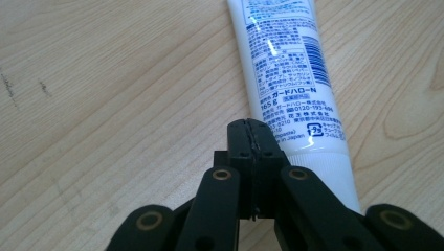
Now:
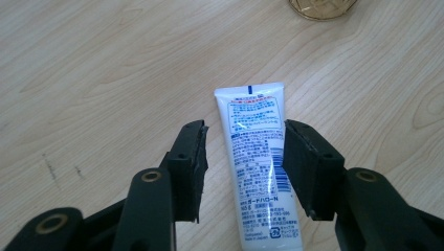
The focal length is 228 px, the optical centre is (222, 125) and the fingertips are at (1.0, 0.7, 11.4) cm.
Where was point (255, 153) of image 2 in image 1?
[282, 40]
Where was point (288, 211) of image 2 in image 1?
[331, 107]
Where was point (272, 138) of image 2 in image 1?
[304, 26]
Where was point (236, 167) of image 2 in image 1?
[253, 60]
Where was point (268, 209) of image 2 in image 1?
[304, 102]
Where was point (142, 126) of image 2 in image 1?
[129, 34]
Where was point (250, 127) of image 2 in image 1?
[273, 15]
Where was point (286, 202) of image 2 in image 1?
[327, 96]
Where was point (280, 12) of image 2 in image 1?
out of view
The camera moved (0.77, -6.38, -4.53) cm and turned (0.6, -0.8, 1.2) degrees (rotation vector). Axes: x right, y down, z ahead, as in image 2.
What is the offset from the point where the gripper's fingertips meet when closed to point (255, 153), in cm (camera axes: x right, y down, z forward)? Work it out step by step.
Same point in image 1: (282, 40)
Lens distortion: small
With the camera's turn undone = (282, 40) rotated by (-0.6, 0.8, -1.2) degrees = (283, 41)
Shift in y = 41 - 153 = -112 px
Pixels from centre = 41 - 125 = -84 px
Depth = (focal length * move down - pixels from centre * move ahead) / shift = (228 * (-6.38) - (-84) * (-4.53)) / (-112) = (-1454.64 - 380.52) / (-112) = -1835.16 / (-112) = 16.4 cm
Right of the camera = (x - centre x) * depth / focal length = (255 - 222) * 16.4 / 228 = 2.4 cm
Down from the camera = (y - centre y) * depth / focal length = (153 - 125) * 16.4 / 228 = 2.0 cm
Offset = (right, down, depth) - fingertips = (2.4, 2.0, 16.4) - (1.0, 0.7, 11.4) = (1.4, 1.3, 5.0) cm
Is that point where the fingertips would close? no
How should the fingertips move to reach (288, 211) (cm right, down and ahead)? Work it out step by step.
Same point in image 1: (331, 107)
Lens distortion: small
With the camera's turn undone = (331, 107) rotated by (-0.6, 0.8, -1.2) degrees = (334, 107)
Shift in y = 107 - 211 = -104 px
Pixels from centre = 107 - 125 = -18 px
Depth = (focal length * move down - pixels from centre * move ahead) / shift = (228 * (-6.38) - (-18) * (-4.53)) / (-104) = (-1454.64 - 81.54) / (-104) = -1536.18 / (-104) = 14.8 cm
Right of the camera = (x - centre x) * depth / focal length = (288 - 222) * 14.8 / 228 = 4.3 cm
Down from the camera = (y - centre y) * depth / focal length = (211 - 125) * 14.8 / 228 = 5.6 cm
Offset = (right, down, depth) - fingertips = (4.3, 5.6, 14.8) - (1.0, 0.7, 11.4) = (3.3, 4.9, 3.4) cm
Is that point where the fingertips would close? no
